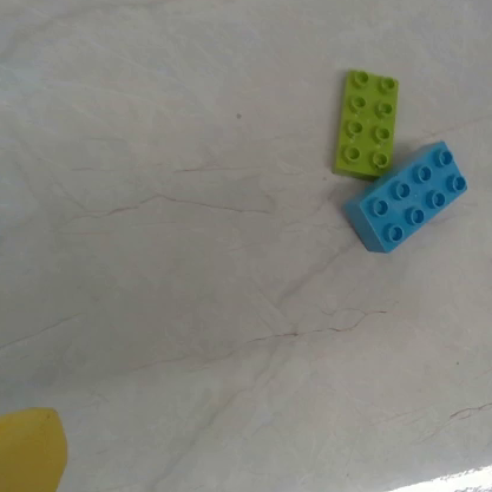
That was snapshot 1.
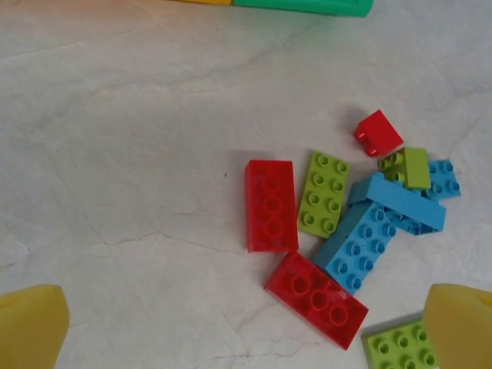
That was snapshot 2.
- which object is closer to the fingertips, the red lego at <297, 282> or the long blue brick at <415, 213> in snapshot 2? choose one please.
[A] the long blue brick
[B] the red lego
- [B] the red lego
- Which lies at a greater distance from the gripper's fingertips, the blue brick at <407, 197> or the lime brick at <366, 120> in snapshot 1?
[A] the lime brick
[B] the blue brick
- [A] the lime brick
